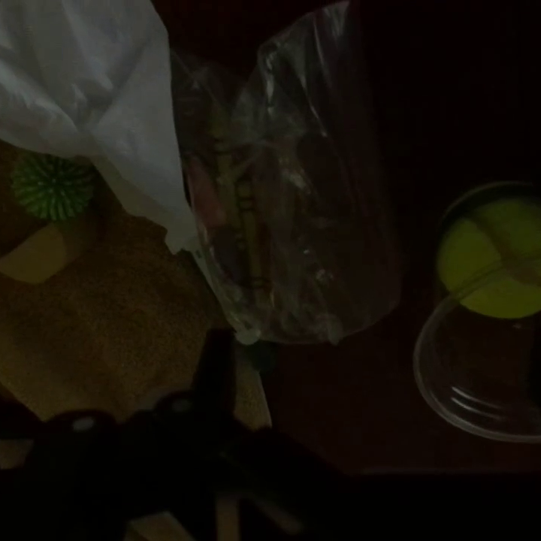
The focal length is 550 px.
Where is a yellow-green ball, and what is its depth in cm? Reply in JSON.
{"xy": [513, 230], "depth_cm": 22.8}
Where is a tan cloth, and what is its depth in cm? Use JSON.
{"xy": [79, 343], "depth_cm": 36.2}
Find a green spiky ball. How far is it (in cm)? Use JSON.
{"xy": [52, 181], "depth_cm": 26.2}
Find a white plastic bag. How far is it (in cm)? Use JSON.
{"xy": [49, 68], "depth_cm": 21.7}
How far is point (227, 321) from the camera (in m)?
0.34
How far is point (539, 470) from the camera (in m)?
0.40
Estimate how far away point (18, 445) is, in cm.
44.0
